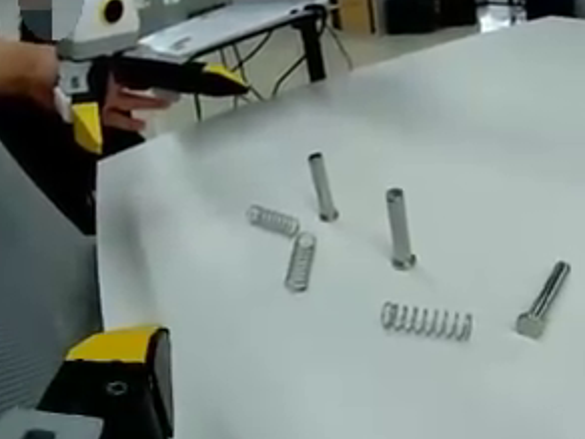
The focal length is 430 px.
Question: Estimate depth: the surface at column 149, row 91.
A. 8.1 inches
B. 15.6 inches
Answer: B

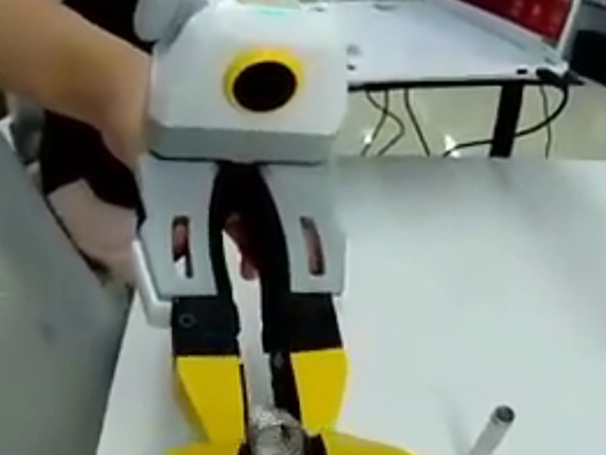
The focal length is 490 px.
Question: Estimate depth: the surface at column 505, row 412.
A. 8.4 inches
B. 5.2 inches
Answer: A

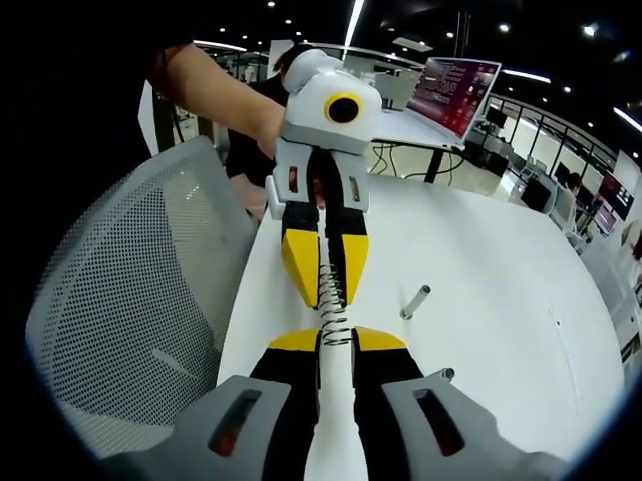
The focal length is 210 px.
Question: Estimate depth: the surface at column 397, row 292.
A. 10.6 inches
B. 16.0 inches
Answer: A

